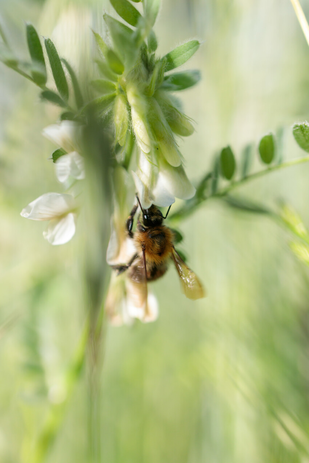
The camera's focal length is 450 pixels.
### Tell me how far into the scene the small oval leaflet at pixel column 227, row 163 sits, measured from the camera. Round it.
8 centimetres

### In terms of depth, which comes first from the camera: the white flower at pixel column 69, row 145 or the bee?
The white flower

